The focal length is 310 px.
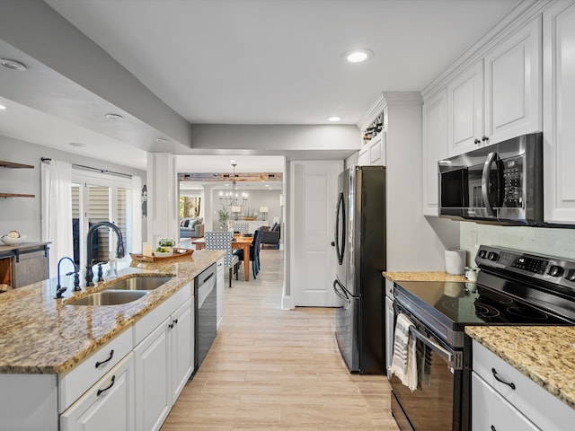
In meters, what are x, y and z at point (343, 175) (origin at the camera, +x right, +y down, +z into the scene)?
(0.53, -0.38, 2.96)

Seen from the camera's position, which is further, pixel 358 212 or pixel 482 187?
pixel 358 212

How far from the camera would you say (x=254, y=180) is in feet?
27.1

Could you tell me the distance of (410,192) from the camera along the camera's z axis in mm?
2639

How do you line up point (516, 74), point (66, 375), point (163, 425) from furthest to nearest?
1. point (163, 425)
2. point (516, 74)
3. point (66, 375)

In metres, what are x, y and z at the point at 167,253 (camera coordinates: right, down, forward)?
(-1.26, 0.40, 3.28)

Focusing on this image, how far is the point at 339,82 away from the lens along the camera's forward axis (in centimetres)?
240

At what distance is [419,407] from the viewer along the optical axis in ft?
5.62

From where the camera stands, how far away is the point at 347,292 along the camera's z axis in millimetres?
2795

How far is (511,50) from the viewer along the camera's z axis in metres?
1.58

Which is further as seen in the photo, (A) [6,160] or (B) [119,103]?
(A) [6,160]

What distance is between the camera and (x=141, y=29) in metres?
1.68

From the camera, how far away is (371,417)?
2.12 metres

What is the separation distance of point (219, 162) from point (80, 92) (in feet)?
14.7

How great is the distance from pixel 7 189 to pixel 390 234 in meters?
4.94

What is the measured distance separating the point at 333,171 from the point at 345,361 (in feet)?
7.97

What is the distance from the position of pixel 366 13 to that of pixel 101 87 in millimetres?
1570

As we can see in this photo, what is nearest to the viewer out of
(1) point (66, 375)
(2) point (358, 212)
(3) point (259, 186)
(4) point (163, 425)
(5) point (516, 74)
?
(1) point (66, 375)

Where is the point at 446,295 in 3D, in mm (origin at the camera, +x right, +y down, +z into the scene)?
(937, 472, 1838)

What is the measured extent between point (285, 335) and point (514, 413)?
2.59m

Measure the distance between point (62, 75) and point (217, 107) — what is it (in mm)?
1521

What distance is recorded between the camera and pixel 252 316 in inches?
160
